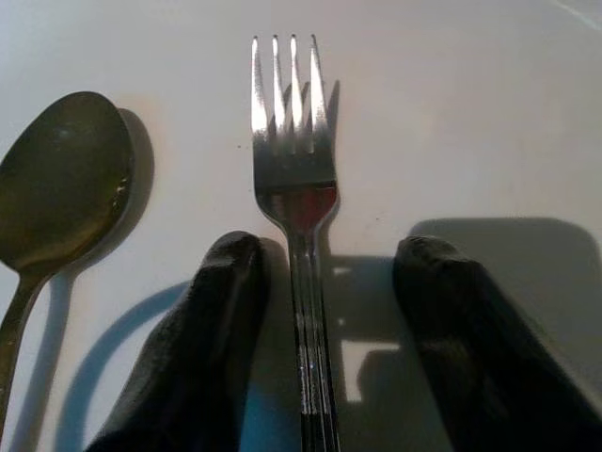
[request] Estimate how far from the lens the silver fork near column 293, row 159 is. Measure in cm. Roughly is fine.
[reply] 12 centimeters
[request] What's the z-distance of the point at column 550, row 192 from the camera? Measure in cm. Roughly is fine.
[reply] 11 centimeters
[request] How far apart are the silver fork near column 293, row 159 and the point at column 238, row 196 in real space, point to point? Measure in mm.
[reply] 22 millimeters
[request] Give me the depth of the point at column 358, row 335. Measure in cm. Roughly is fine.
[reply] 9 centimeters
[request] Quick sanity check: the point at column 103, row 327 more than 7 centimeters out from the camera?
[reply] yes
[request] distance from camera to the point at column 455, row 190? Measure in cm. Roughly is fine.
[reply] 11 centimeters
